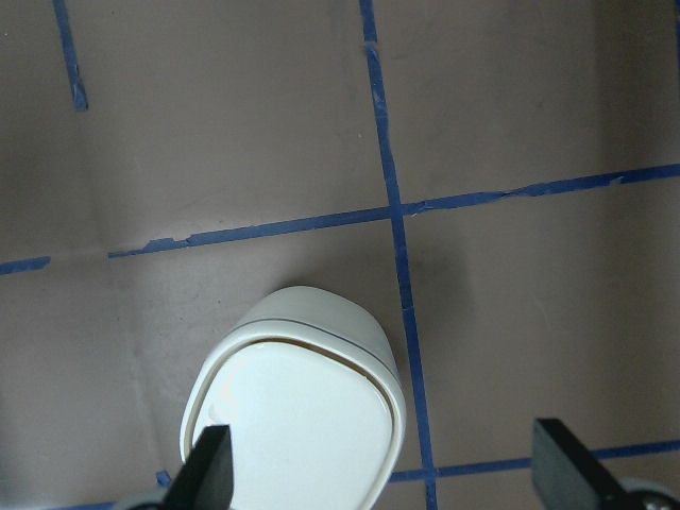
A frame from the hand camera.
Of the two, the spot at (253, 425) and the spot at (499, 219), which one is farther back?
Answer:
spot at (499, 219)
I need to know: is the spot at (401, 312) over 60 centimeters from the camera?
Answer:
no
How much distance separates the camera from the spot at (261, 28), in centimeters?
Answer:
38.5
What's the camera's distance to the spot at (325, 491), in centimeters?
Answer:
29.8
Would you say the spot at (563, 299) sits under 17 centimeters away from the camera?
Answer:
no
